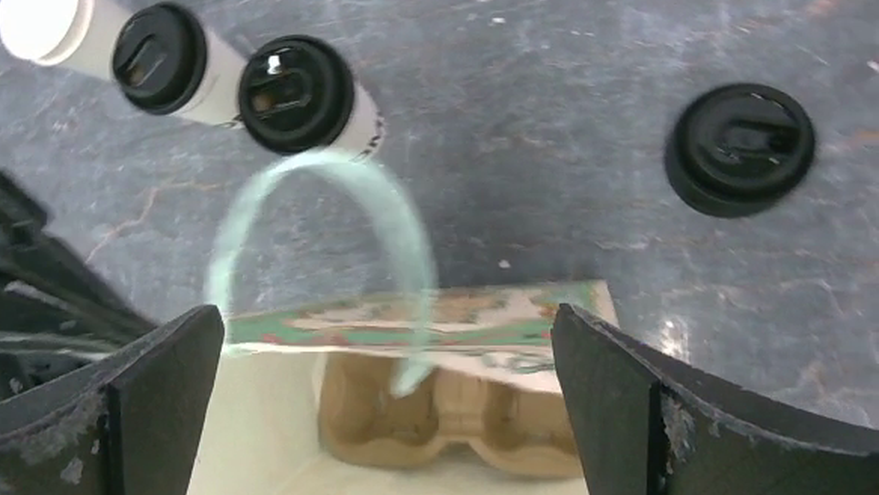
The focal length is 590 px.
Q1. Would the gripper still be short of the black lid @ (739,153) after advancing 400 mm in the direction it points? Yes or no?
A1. No.

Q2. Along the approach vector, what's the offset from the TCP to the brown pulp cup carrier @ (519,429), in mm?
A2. 83 mm.

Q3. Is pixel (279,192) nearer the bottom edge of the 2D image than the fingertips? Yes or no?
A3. No.

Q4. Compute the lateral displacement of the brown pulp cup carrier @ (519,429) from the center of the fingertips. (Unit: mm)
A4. Right 90 mm.

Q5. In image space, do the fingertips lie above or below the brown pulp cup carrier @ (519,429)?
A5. Above.

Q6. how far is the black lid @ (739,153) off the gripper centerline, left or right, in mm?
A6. Right 232 mm.

